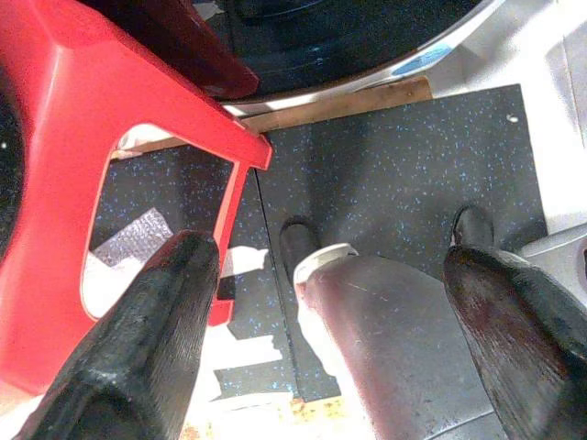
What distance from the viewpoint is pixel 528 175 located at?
0.661 metres

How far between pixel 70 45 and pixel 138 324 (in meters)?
0.230

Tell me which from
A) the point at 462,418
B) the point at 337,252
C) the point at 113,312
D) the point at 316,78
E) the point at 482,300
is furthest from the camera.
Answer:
the point at 316,78

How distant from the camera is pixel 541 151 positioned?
2.159 ft

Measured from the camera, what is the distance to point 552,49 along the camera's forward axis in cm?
59.9

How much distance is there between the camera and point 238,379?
0.676 metres

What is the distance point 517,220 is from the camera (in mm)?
661

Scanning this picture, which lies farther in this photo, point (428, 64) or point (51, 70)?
point (428, 64)

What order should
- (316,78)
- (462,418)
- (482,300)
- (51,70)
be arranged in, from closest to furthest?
(482,300)
(462,418)
(51,70)
(316,78)

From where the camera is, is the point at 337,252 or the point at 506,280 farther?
the point at 337,252

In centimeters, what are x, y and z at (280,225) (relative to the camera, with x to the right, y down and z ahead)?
(-2.7, 1.0, 66.8)

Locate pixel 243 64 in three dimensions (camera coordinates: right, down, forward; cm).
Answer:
(-7.9, -23.5, 56.7)

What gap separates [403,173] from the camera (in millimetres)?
663

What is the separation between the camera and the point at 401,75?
707 mm

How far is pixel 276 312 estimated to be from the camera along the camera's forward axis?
67.2cm

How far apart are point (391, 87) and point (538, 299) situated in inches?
28.79

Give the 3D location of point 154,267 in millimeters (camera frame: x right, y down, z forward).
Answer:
(-27, 9, 72)

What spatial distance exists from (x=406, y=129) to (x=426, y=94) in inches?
4.87

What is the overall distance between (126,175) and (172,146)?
0.101m

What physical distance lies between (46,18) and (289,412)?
72.8 centimetres

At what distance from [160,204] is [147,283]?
64.9 centimetres

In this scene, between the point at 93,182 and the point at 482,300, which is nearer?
the point at 482,300

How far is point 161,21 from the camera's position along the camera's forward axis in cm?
37.1
